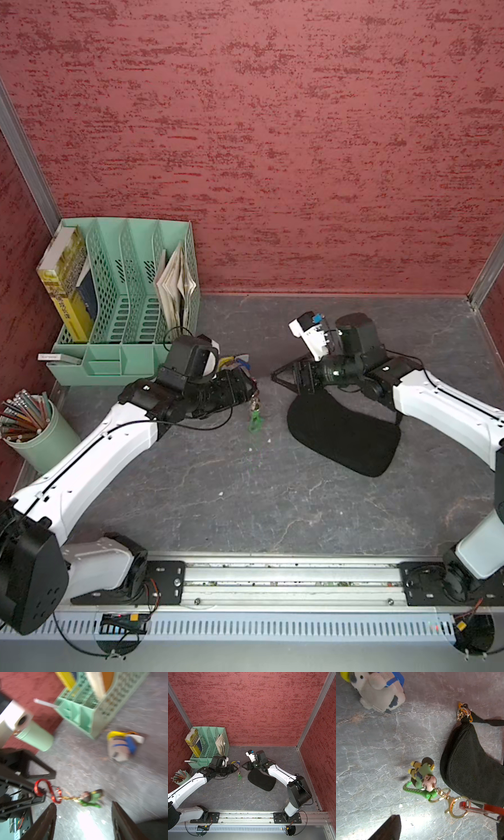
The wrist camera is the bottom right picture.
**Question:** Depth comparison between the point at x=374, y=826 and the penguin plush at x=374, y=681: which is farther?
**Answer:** the point at x=374, y=826

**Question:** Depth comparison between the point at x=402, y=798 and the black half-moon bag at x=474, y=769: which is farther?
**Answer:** the black half-moon bag at x=474, y=769

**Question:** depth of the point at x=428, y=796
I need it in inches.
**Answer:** 7 inches

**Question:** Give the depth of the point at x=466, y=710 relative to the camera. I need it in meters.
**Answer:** 0.31 meters

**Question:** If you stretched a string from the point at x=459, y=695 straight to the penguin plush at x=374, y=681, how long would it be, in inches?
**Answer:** 9 inches

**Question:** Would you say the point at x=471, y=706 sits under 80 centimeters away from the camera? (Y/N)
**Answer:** Y

